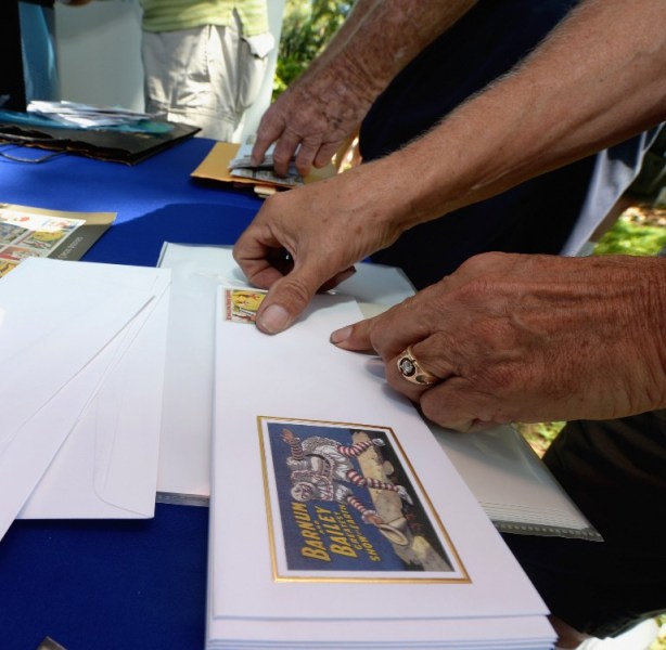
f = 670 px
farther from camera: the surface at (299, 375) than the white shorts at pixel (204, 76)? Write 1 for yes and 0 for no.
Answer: 0
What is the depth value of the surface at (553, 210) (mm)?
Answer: 1088
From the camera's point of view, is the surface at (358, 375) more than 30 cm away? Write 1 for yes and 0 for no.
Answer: 1
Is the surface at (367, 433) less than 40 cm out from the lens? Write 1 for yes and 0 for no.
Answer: 0
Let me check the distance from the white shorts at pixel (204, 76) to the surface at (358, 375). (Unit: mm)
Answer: 1672
